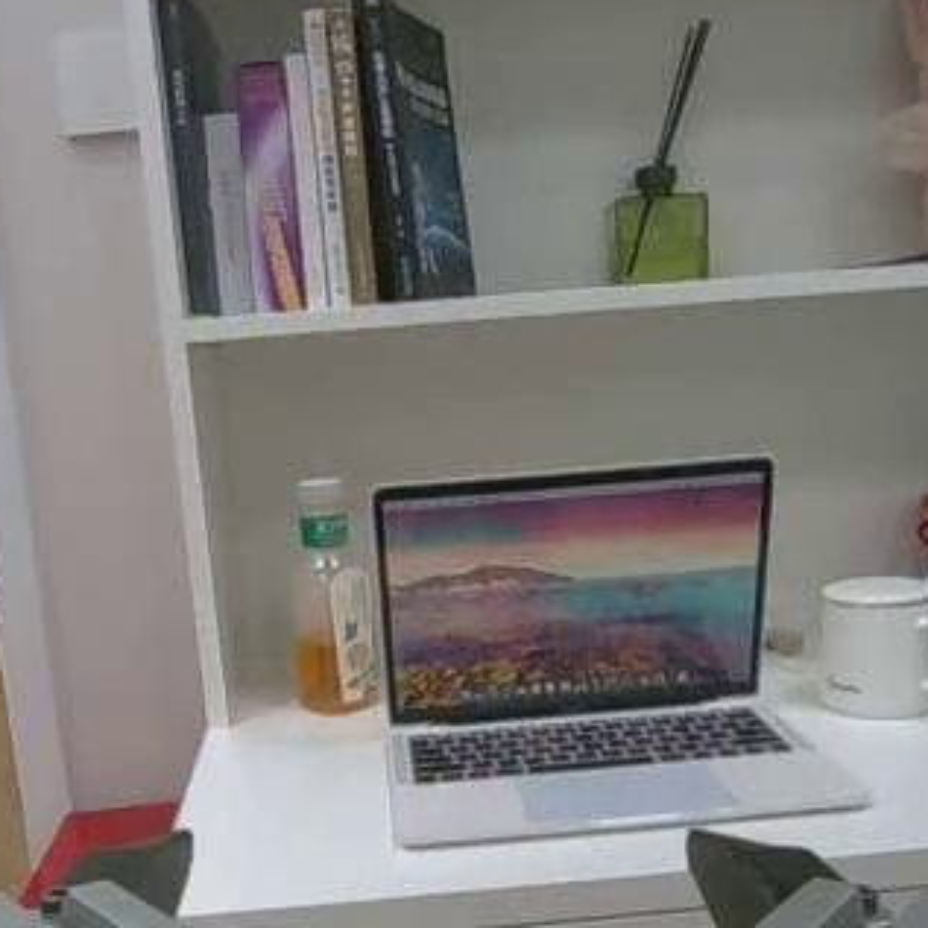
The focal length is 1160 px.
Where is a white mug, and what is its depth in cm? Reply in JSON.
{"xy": [891, 648], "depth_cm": 87.7}
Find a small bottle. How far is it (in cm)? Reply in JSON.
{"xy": [338, 677], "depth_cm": 99.9}
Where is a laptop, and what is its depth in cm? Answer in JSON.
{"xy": [572, 619], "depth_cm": 89.7}
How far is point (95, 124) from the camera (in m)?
1.114
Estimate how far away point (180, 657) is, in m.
1.233
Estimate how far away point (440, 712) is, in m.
0.925
